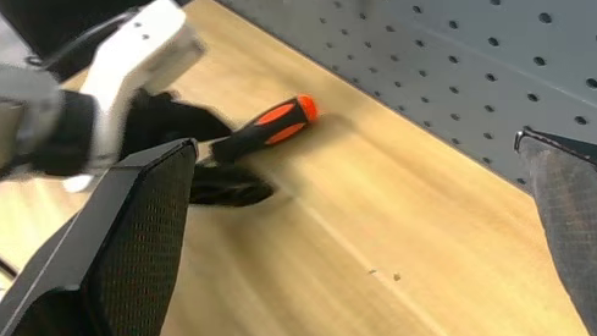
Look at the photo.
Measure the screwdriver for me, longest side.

~8 cm

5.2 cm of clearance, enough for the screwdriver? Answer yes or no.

yes

